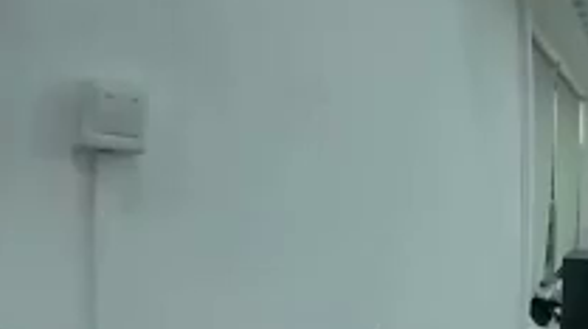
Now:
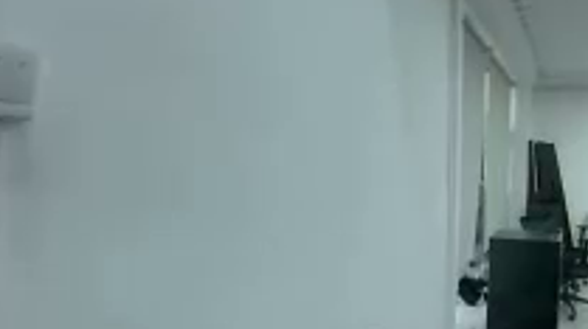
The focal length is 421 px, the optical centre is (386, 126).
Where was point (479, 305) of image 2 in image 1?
[551, 326]
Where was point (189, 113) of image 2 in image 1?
[283, 143]
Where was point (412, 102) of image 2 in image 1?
[485, 124]
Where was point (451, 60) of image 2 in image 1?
[521, 79]
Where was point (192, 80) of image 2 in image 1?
[286, 111]
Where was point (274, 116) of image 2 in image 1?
[359, 143]
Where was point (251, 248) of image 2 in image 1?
[339, 271]
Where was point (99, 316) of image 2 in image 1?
out of view
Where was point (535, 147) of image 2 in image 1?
out of view
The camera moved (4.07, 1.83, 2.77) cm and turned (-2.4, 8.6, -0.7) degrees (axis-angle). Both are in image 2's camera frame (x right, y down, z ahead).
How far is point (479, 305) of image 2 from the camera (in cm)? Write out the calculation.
Match in image 1: (551, 326)
Lens distortion: too large to triangulate
Depth ≈ 302.3 cm
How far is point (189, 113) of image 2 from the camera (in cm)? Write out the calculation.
Match in image 1: (283, 143)
Lens distortion: too large to triangulate
Depth ≈ 67.5 cm
